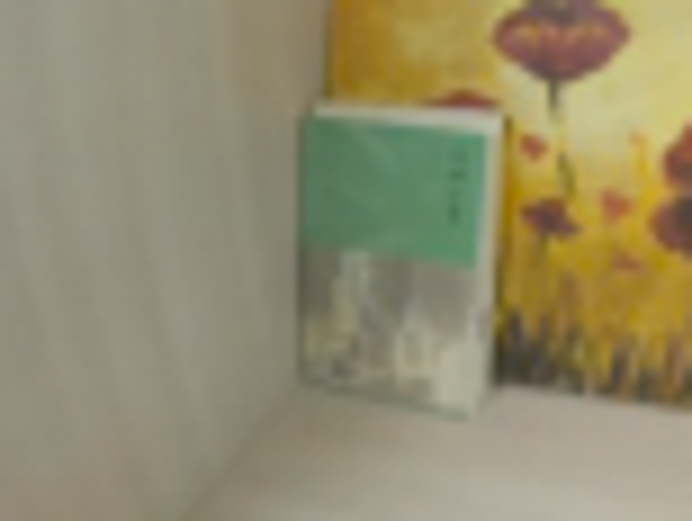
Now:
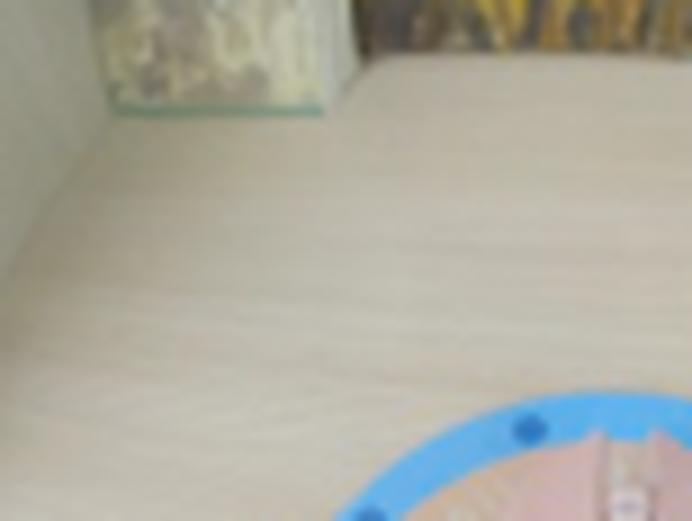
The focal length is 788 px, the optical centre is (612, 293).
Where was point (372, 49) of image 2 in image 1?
[503, 380]
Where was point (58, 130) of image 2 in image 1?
[267, 384]
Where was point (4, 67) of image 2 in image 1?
[243, 332]
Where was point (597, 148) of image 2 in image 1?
[647, 469]
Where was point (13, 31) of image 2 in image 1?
[252, 308]
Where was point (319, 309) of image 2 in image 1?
out of view
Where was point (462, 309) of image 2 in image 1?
out of view
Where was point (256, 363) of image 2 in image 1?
out of view
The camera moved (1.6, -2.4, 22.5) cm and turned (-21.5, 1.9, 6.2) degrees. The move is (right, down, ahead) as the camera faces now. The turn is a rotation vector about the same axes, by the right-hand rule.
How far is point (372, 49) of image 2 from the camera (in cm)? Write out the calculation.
In image 1: (503, 380)
Lens distortion: too large to triangulate
Depth ≈ 43.1 cm
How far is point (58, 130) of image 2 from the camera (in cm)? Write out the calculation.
In image 1: (267, 384)
Lens distortion: too large to triangulate
Depth ≈ 37.5 cm
